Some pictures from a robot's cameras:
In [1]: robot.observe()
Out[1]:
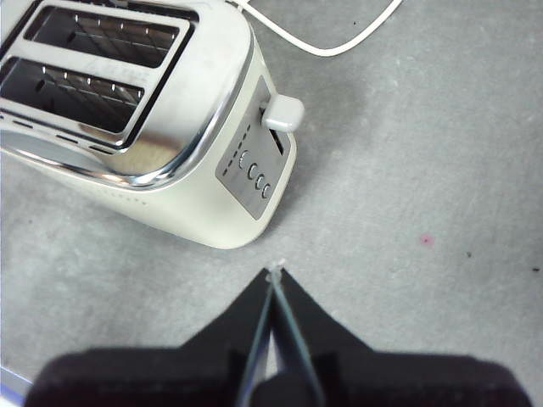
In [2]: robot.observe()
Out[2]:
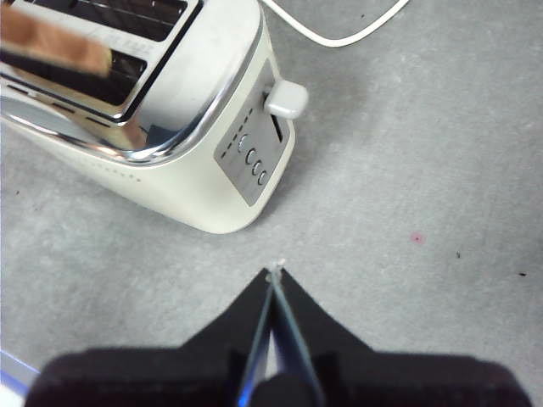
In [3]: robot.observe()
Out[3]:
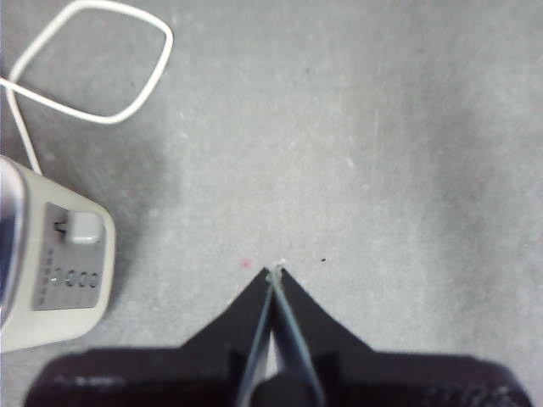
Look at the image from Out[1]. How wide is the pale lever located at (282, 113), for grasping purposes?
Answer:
3.1 centimeters
